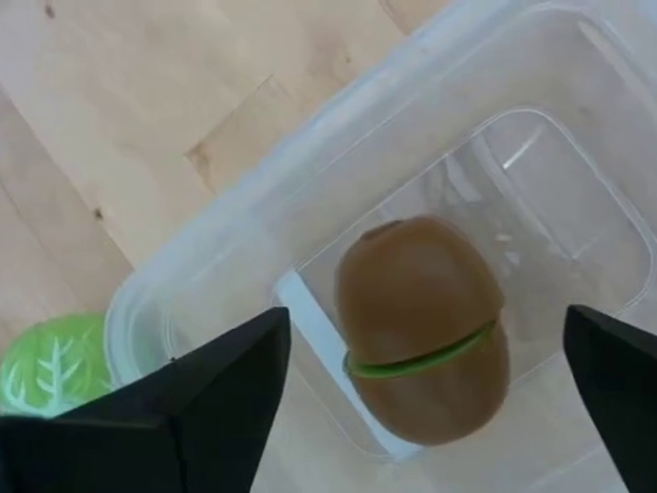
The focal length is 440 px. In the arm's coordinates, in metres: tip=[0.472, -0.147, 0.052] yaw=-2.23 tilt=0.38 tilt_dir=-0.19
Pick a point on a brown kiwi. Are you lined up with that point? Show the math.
Brown kiwi: pixel (422, 329)
Going straight down, the gripper lands at: (428, 322)
Error right in the image ~ -0.001 m
Error up in the image ~ -0.002 m
Image right, in the arm's axes = (cos(yaw), sin(yaw)) = (cos(-2.23), sin(-2.23)) = (-0.612, -0.790)
Image up, in the arm's axes = (-sin(yaw), cos(yaw)) = (0.790, -0.612)
Move = error right * image right + error up * image up = -0.001 * (-0.612, -0.790) + (-0.002) * (0.790, -0.612) = (-0.001, 0.002) m
New position = tip + move = (0.472, -0.147) + (-0.001, 0.002) = (0.471, -0.145) m
Distance to move = sqrt((-0.001)**2 + 0.002**2) = 0.002 m
Lined up (within 0.02 m)? 0.002 < 0.02, so yes
